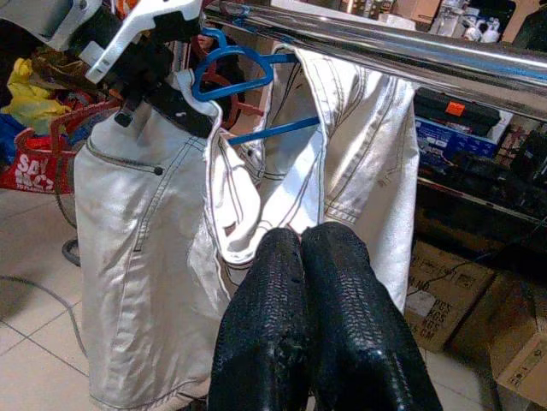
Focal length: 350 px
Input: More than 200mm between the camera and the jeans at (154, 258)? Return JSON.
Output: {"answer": true}
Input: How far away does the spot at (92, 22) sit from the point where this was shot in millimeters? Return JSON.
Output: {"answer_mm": 300}
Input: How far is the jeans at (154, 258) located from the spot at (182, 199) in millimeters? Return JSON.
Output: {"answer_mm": 92}
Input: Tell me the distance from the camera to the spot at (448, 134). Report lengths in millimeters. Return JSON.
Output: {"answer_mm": 1060}
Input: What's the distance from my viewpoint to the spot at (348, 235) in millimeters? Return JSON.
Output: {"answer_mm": 85}
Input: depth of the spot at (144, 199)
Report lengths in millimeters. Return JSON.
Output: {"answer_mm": 408}
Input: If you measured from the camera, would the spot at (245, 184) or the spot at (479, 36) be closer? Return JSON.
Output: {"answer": "spot at (245, 184)"}
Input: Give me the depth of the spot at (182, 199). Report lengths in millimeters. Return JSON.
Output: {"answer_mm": 423}
